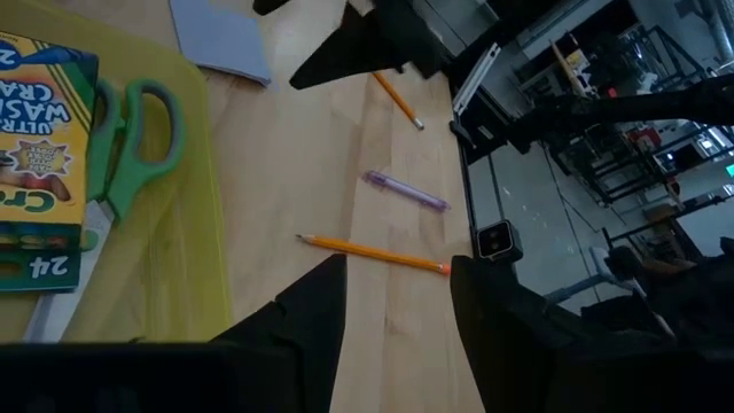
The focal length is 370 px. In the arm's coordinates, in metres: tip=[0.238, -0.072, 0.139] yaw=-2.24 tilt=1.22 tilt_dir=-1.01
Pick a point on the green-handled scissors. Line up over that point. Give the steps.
Green-handled scissors: at (116, 189)
Going straight down, the gripper lands at: (188, 394)
Error right in the picture ≈ -0.078 m
Error up in the picture ≈ 0.089 m
Picture right, in the arm's axes = (cos(yaw), sin(yaw)) = (cos(-2.24), sin(-2.24)) = (-0.620, -0.784)
Picture up, in the arm's axes = (-sin(yaw), cos(yaw)) = (0.784, -0.620)
Move = error right × picture right + error up × picture up = -0.078 × (-0.620, -0.784) + 0.089 × (0.784, -0.620) = (0.118, 0.006) m
Goal = tip + move = (0.238, -0.072) + (0.118, 0.006) = (0.356, -0.066) m
Length of the move = √(0.118² + 0.006²) = 0.118 m
Already lined up (within 0.02 m)? 0.118 ≥ 0.02, so no
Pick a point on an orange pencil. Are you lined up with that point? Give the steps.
Orange pencil: at (335, 244)
Going straight down, the gripper lands at: (188, 394)
Error right in the picture ≈ 0.078 m
Error up in the picture ≈ 0.130 m
Picture right, in the arm's axes = (cos(yaw), sin(yaw)) = (cos(-2.24), sin(-2.24)) = (-0.620, -0.784)
Picture up, in the arm's axes = (-sin(yaw), cos(yaw)) = (0.784, -0.620)
Move = error right × picture right + error up × picture up = 0.078 × (-0.620, -0.784) + 0.130 × (0.784, -0.620) = (0.054, -0.142) m
Goal = tip + move = (0.238, -0.072) + (0.054, -0.142) = (0.292, -0.214) m
Length of the move = √(0.054² + (-0.142)²) = 0.152 m
Lined up (within 0.02 m)? 0.152 ≥ 0.02, so no
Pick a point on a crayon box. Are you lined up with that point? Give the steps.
Crayon box: at (47, 70)
Going straight down, the gripper lands at: (188, 394)
Error right in the picture ≈ -0.127 m
Error up in the picture ≈ 0.109 m
Picture right, in the arm's axes = (cos(yaw), sin(yaw)) = (cos(-2.24), sin(-2.24)) = (-0.620, -0.784)
Picture up, in the arm's axes = (-sin(yaw), cos(yaw)) = (0.784, -0.620)
Move = error right × picture right + error up × picture up = -0.127 × (-0.620, -0.784) + 0.109 × (0.784, -0.620) = (0.164, 0.032) m
Goal = tip + move = (0.238, -0.072) + (0.164, 0.032) = (0.402, -0.040) m
Length of the move = √(0.164² + 0.032²) = 0.167 m
Lined up (within 0.02 m)? 0.167 ≥ 0.02, so no
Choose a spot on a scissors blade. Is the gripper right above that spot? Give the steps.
Scissors blade: at (57, 305)
Going straight down, the gripper lands at: (188, 394)
Error right in the picture ≈ -0.072 m
Error up in the picture ≈ 0.023 m
Picture right, in the arm's axes = (cos(yaw), sin(yaw)) = (cos(-2.24), sin(-2.24)) = (-0.620, -0.784)
Picture up, in the arm's axes = (-sin(yaw), cos(yaw)) = (0.784, -0.620)
Move = error right × picture right + error up × picture up = -0.072 × (-0.620, -0.784) + 0.023 × (0.784, -0.620) = (0.063, 0.042) m
Goal = tip + move = (0.238, -0.072) + (0.063, 0.042) = (0.301, -0.030) m
Length of the move = √(0.063² + 0.042²) = 0.076 m
Lined up (within 0.02 m)? 0.076 ≥ 0.02, so no
